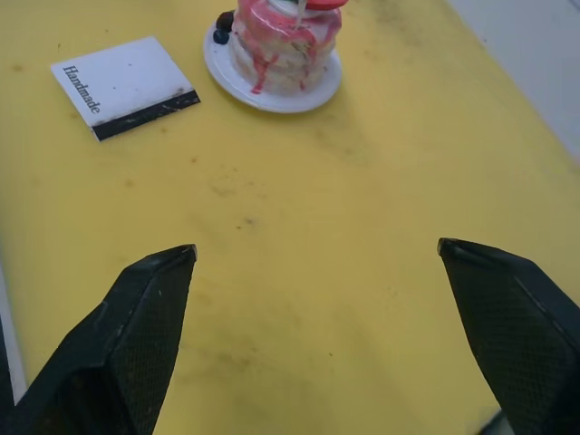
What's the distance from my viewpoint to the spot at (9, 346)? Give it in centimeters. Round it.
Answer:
19 centimeters.
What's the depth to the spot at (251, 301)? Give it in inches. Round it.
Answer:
9 inches.
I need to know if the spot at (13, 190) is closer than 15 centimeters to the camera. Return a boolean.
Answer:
False
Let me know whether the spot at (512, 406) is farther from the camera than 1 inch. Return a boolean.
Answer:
True
